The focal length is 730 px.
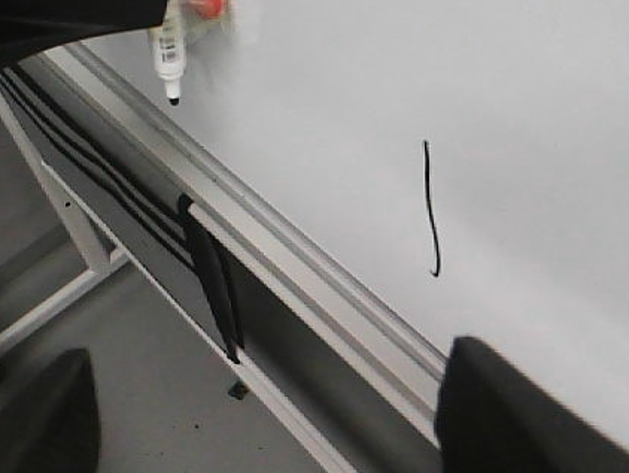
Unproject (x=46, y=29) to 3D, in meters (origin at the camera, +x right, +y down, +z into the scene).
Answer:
(-0.094, -0.073, 0.251)

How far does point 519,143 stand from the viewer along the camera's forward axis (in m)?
0.213

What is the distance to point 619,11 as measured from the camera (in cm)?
16.2

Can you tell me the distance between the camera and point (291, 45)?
274 mm

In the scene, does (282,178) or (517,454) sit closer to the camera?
(517,454)

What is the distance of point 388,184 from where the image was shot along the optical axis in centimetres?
28.5

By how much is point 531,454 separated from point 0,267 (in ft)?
4.433

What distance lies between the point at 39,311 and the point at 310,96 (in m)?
1.166

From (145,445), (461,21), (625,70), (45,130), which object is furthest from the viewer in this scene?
(145,445)

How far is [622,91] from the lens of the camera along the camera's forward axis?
6.90 inches

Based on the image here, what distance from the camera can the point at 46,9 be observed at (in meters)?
0.247

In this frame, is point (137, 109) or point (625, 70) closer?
point (625, 70)

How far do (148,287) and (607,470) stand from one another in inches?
53.77

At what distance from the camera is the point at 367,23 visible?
0.753 feet

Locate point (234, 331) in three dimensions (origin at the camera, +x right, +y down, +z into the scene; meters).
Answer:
(-0.081, 0.096, 0.739)

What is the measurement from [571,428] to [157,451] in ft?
4.012

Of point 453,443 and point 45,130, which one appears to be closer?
point 453,443

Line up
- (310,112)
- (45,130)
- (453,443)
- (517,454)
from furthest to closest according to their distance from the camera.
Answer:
(45,130) > (310,112) > (453,443) > (517,454)

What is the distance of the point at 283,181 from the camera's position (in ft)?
1.191

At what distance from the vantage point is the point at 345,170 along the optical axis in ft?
1.004

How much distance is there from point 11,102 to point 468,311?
694 millimetres

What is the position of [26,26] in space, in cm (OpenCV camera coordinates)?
(-10.0, -7.3, 24.7)
